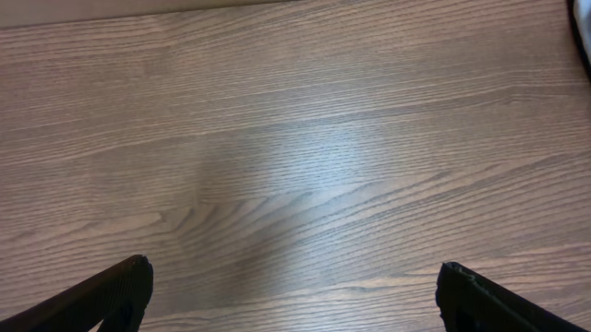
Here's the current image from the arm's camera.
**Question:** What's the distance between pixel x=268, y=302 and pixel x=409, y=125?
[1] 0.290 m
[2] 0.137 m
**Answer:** [1] 0.290 m

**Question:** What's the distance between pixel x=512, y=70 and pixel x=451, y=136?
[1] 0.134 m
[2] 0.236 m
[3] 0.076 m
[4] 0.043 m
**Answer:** [1] 0.134 m

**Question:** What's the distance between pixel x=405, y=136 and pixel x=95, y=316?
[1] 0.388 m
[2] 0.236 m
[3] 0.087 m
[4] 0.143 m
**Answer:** [1] 0.388 m

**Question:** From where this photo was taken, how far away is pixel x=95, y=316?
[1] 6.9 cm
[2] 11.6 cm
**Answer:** [1] 6.9 cm

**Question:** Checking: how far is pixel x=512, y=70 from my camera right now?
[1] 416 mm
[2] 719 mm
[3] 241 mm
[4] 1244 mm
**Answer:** [1] 416 mm

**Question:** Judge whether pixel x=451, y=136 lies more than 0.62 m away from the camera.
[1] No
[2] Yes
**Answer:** [1] No

